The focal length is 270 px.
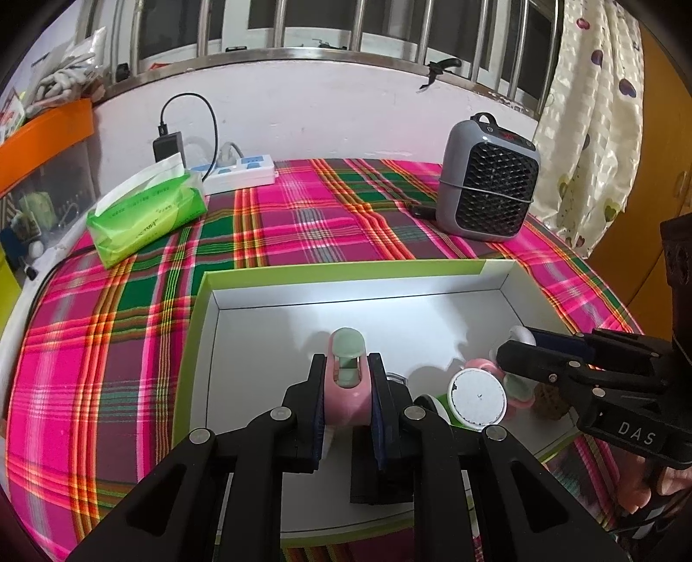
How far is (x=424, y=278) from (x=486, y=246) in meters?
0.144

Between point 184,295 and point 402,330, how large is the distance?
16.5 centimetres

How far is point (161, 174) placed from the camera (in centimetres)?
21.9

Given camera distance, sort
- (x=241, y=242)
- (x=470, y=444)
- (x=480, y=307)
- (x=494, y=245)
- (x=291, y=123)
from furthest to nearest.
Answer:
(x=291, y=123) → (x=494, y=245) → (x=241, y=242) → (x=480, y=307) → (x=470, y=444)

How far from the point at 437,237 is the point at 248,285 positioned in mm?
205

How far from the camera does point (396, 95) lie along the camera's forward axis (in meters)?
0.406

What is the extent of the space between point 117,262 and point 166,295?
96mm

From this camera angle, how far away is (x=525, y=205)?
0.239m

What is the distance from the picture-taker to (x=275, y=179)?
0.359m

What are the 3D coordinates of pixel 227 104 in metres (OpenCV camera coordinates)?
(-0.208, -0.333, 0.347)

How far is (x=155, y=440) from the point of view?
0.341 feet

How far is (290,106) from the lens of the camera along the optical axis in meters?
0.384

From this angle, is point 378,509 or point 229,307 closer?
point 378,509

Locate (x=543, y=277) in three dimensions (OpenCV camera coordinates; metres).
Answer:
(0.230, -0.019, 0.247)

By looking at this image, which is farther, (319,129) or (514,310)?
(319,129)

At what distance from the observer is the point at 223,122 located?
14.47 inches

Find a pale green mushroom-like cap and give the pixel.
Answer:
[349,343]

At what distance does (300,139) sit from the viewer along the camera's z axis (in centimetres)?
43.3
